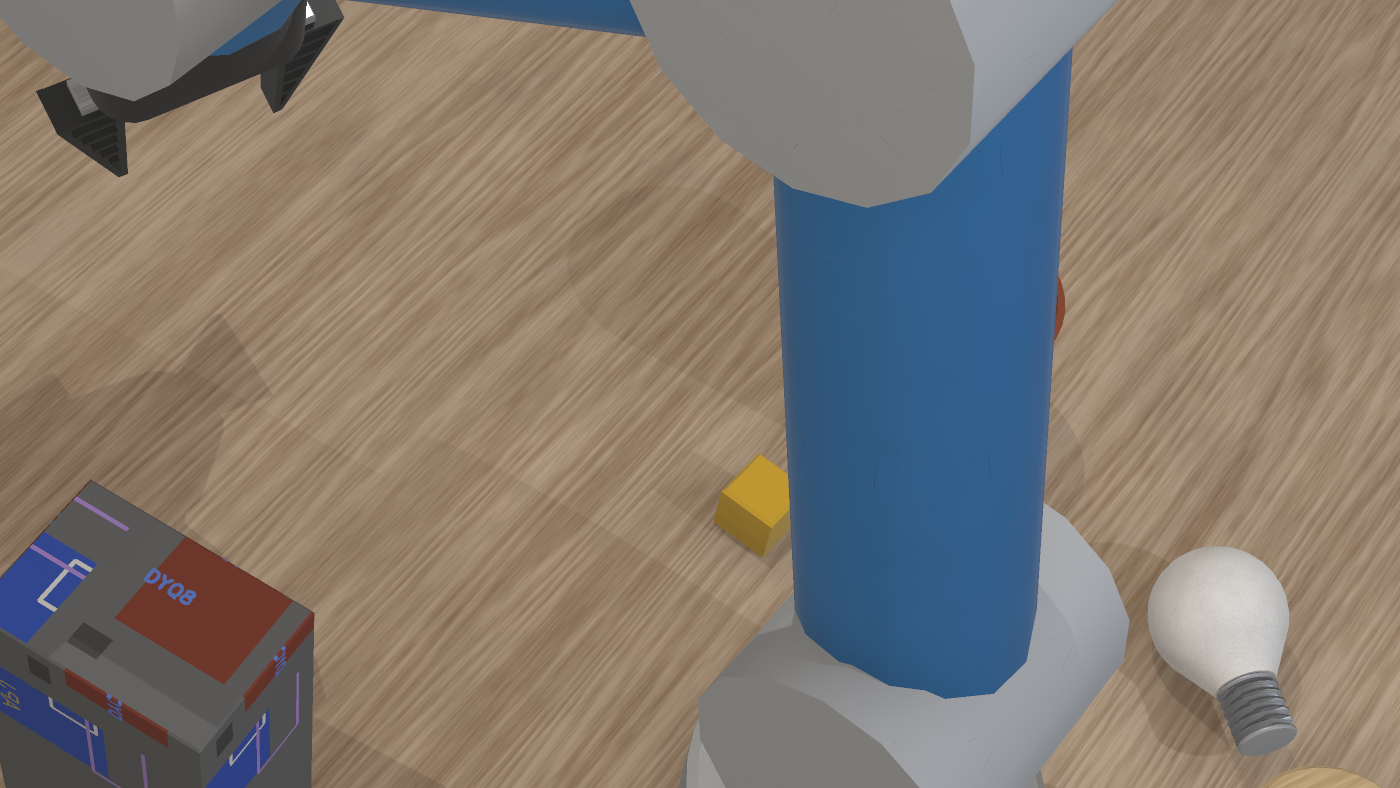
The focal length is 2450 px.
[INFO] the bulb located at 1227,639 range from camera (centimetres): 100
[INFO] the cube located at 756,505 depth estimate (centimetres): 103
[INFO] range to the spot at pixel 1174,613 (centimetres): 101
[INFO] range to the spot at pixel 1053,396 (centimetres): 112
